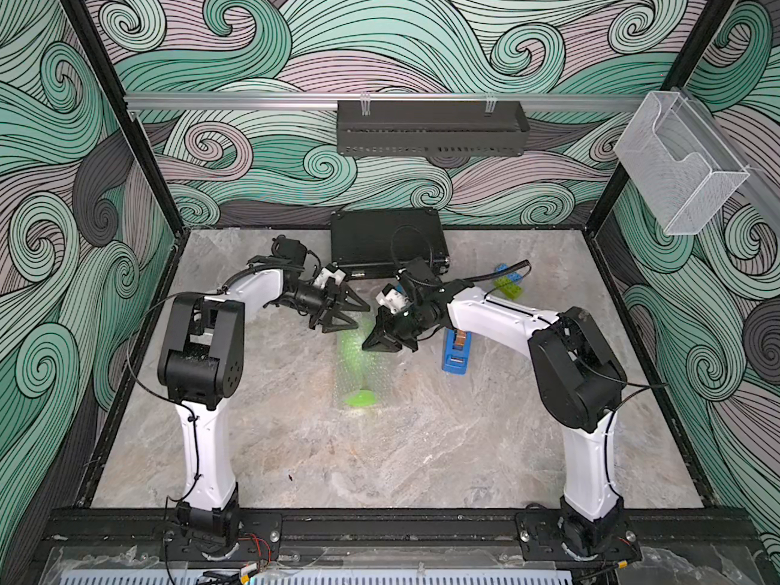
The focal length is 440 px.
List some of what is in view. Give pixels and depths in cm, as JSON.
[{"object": "black case", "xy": [389, 249], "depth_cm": 81.8}]
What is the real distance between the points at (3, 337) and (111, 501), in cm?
35.2
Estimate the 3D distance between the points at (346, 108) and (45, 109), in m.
0.562
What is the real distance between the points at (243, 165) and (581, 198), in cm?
92.5
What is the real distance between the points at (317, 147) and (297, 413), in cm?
62.9
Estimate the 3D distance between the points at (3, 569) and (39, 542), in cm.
7.3
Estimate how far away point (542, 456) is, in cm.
83.9
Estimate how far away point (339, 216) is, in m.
1.191
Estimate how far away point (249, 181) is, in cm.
115.6
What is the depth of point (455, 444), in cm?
85.8
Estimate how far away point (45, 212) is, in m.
0.768
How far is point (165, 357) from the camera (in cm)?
56.0
